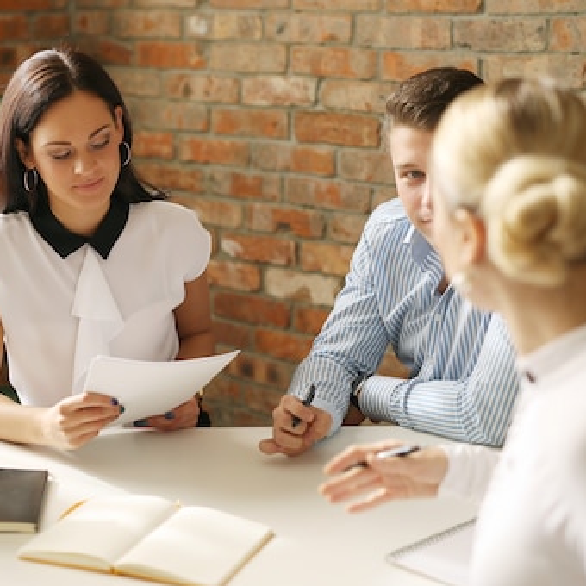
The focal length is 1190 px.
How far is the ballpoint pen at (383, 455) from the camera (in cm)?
150.6
